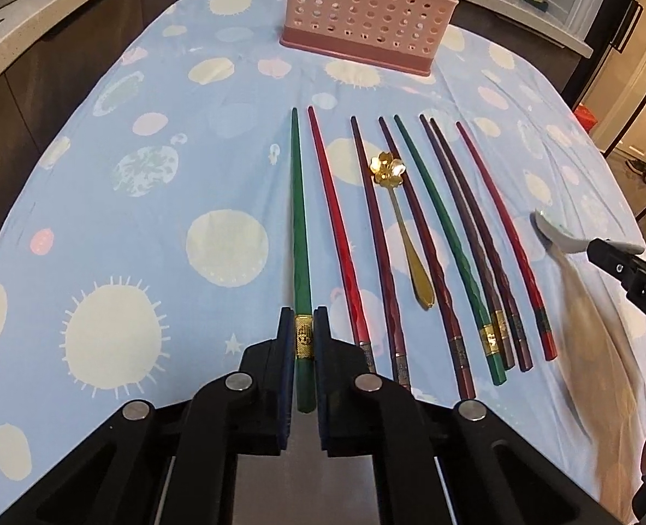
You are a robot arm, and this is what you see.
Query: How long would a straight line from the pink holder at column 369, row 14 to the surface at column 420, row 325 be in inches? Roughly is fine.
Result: approx. 12 inches
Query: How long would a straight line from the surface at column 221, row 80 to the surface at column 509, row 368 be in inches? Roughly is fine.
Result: approx. 13 inches
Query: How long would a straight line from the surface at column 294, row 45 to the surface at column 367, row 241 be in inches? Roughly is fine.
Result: approx. 10 inches
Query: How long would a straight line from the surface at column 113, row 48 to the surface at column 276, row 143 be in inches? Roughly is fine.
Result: approx. 24 inches
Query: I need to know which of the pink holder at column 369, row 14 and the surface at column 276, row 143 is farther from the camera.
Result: the pink holder at column 369, row 14
